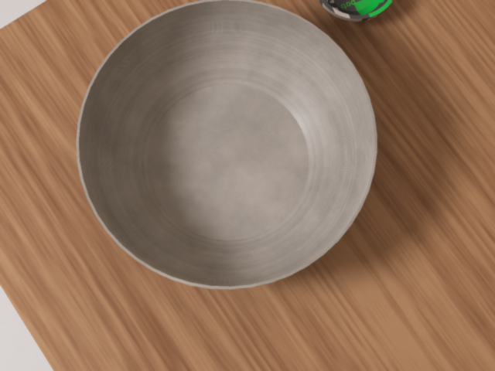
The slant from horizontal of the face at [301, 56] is 59 deg.
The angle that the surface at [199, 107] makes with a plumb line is 90 deg.
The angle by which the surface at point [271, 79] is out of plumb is 55 deg.
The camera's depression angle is 78 deg.
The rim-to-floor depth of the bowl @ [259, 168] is 8.4 cm.
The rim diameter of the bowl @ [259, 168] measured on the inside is 25.1 cm.
